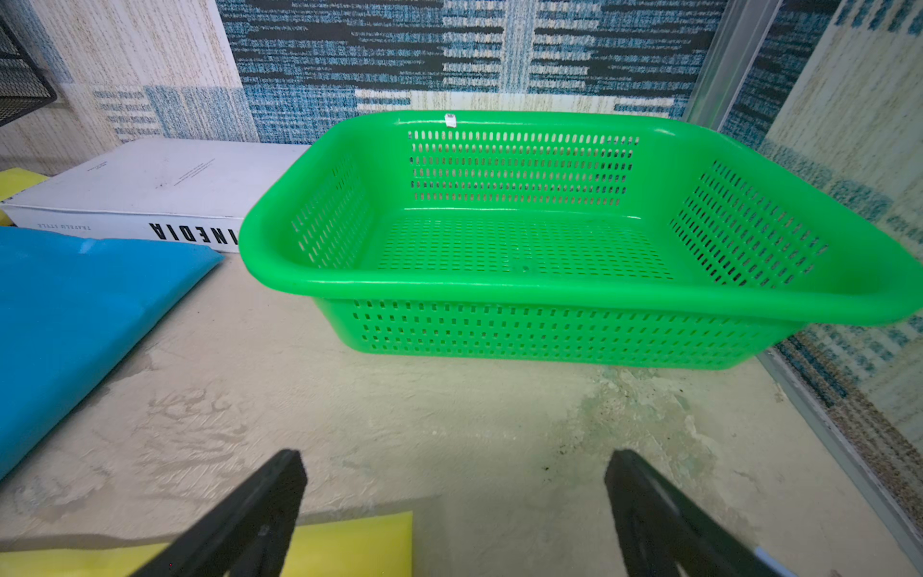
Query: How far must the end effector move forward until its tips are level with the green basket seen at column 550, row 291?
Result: roughly 0.077 metres
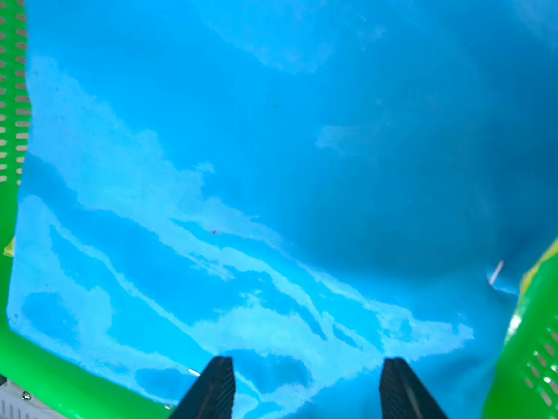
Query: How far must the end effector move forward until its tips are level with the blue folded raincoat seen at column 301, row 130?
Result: roughly 0.056 metres
